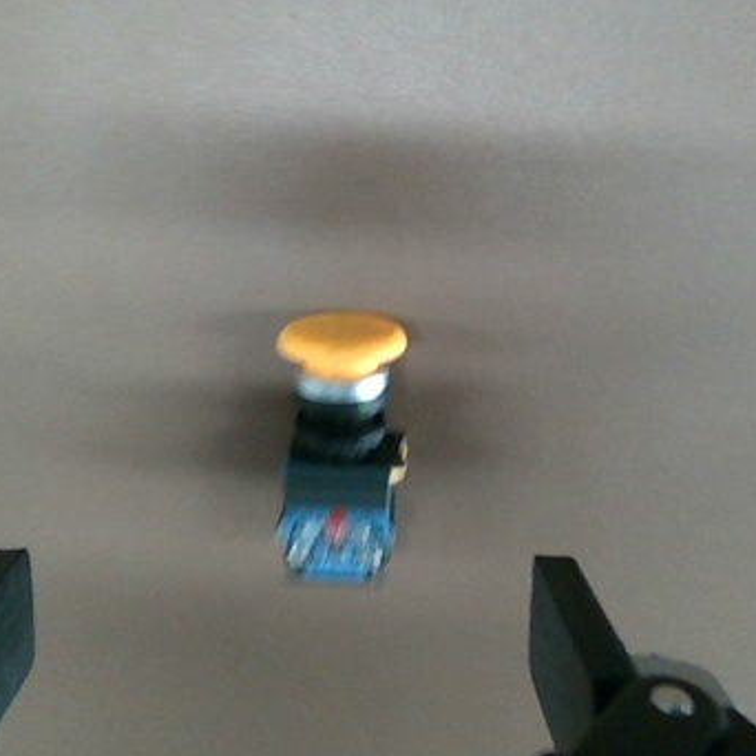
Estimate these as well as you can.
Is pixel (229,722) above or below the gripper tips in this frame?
below

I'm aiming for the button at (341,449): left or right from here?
right

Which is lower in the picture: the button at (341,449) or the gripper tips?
the gripper tips

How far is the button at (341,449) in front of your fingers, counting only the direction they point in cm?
9.6

